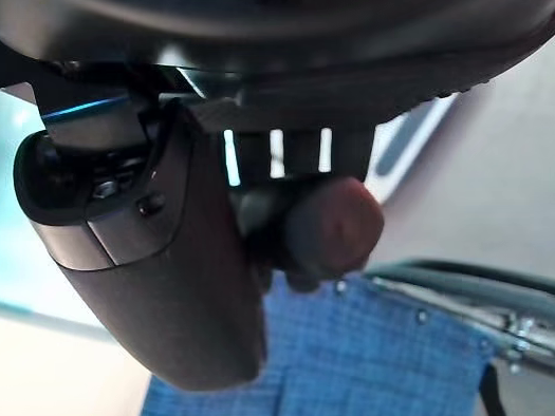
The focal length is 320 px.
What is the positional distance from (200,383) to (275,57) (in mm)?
71

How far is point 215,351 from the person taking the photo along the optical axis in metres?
0.07

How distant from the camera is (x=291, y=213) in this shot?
0.252ft

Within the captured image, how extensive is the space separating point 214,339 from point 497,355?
0.38 meters

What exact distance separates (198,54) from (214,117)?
0.065 ft

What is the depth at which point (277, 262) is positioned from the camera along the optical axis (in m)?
0.08

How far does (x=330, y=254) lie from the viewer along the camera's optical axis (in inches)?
3.09

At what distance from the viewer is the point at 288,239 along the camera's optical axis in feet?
0.26

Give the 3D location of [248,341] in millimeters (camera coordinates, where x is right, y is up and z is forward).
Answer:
(-7, -32, 74)

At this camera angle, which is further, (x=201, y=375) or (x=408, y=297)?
(x=408, y=297)

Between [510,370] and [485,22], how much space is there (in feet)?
1.54

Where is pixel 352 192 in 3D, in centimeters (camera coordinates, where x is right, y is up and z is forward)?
(1.8, 0.4, 7.9)

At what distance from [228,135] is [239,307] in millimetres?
57

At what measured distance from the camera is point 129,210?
0.05 meters

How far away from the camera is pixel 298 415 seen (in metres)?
0.19

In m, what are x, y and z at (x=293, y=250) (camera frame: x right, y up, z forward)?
(0.004, -0.011, 0.078)

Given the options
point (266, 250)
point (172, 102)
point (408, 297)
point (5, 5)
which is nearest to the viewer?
point (5, 5)

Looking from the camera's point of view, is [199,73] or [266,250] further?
[266,250]

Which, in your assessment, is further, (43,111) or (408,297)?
(408,297)

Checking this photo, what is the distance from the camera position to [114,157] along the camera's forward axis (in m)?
0.06

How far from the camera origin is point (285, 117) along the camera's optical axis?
0.224 feet

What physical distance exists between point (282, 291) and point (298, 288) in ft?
0.21

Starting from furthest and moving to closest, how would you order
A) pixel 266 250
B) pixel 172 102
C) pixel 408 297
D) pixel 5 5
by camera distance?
pixel 408 297, pixel 266 250, pixel 172 102, pixel 5 5
